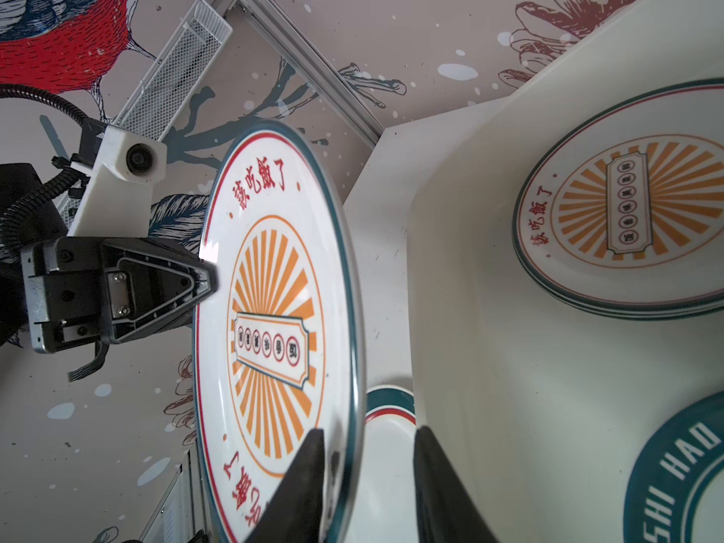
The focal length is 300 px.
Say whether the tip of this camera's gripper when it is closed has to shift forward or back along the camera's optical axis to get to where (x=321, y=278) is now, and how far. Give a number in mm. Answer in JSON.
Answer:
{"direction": "forward", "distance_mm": 25}

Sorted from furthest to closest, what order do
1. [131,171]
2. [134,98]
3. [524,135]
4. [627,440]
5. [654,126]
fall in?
[134,98]
[524,135]
[654,126]
[131,171]
[627,440]

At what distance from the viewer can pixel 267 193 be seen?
0.154 metres

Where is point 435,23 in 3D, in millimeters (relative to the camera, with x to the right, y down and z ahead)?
(101, -318, 410)

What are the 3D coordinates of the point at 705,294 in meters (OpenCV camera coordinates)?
(0.199, 0.012, 0.172)

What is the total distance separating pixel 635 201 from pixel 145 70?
67.4 centimetres

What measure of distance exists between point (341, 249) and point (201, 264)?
146 mm

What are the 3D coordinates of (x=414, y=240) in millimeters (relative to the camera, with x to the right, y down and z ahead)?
(49, -28, 286)

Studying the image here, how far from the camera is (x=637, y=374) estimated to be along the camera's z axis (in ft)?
0.648

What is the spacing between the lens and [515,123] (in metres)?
0.284

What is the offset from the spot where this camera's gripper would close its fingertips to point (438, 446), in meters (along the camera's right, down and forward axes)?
(0.020, -0.004, -0.011)

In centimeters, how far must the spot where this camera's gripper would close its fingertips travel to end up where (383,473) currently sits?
25.5

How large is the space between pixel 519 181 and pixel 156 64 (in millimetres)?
539

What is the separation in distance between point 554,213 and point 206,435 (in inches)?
12.86

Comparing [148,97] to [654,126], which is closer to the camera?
[654,126]

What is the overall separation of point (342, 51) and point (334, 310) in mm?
596

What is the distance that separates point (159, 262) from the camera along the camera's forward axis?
0.208 m

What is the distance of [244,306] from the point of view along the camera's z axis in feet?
0.598

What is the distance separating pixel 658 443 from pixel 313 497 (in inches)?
7.95

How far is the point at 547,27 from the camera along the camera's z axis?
0.337 m

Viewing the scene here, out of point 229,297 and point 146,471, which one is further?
point 146,471

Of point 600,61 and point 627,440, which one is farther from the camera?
point 600,61

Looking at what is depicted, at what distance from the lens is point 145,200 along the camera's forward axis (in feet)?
0.765

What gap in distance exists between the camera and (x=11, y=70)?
43.2 centimetres

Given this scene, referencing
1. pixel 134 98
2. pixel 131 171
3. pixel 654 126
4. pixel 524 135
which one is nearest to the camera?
pixel 131 171

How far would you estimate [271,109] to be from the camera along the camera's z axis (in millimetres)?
605

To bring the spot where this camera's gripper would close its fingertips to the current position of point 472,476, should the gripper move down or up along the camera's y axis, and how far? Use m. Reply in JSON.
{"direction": "down", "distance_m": 0.077}
